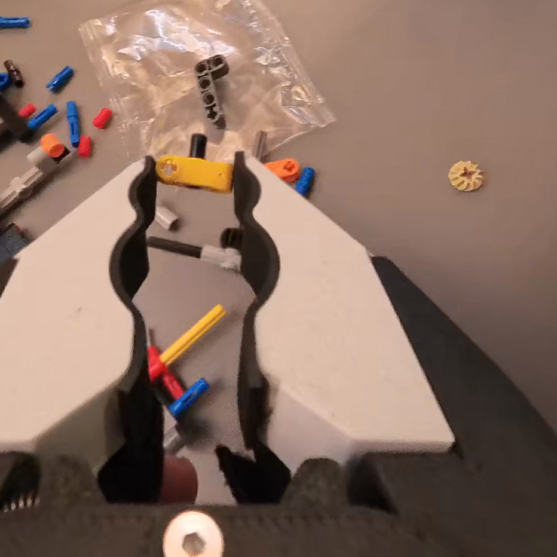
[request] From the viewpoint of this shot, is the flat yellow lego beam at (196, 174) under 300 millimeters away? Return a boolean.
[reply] true
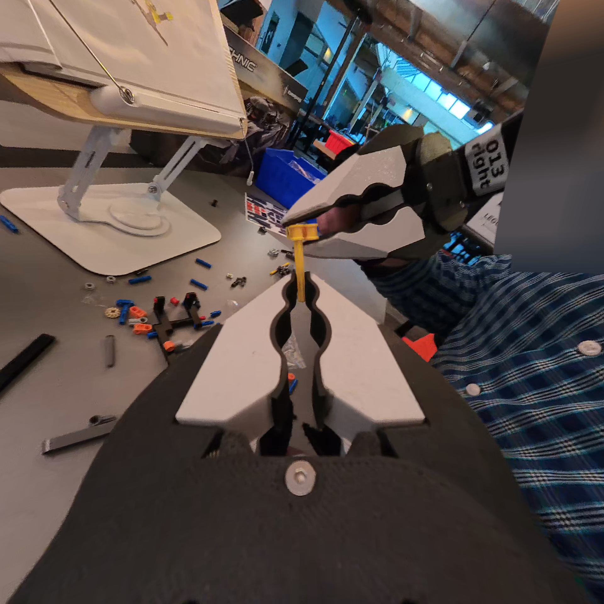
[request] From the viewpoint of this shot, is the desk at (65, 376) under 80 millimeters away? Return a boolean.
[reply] false
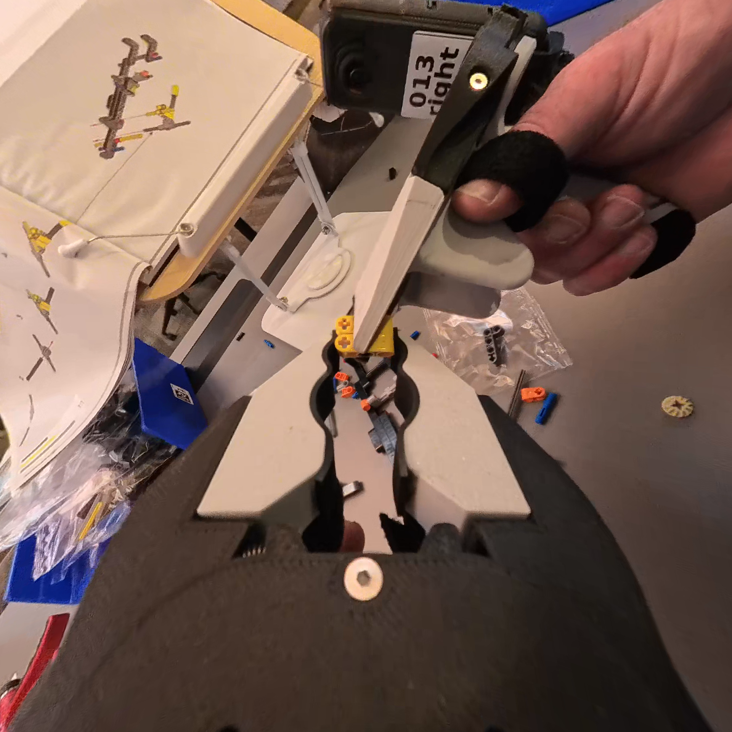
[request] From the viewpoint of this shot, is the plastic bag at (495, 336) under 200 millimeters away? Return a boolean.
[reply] false
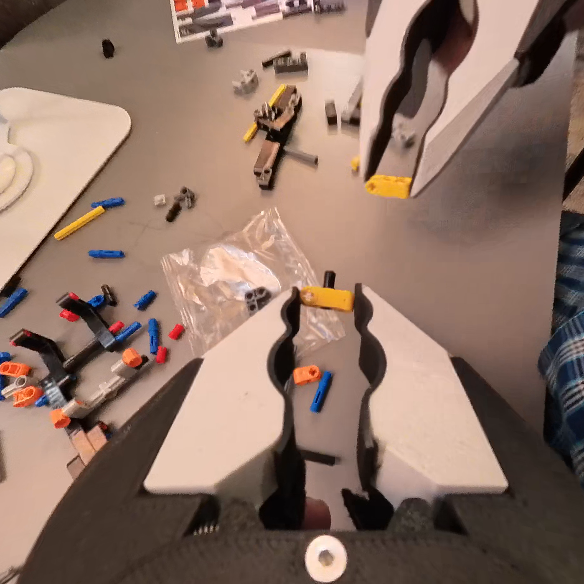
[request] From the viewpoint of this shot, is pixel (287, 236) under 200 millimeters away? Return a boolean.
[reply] false
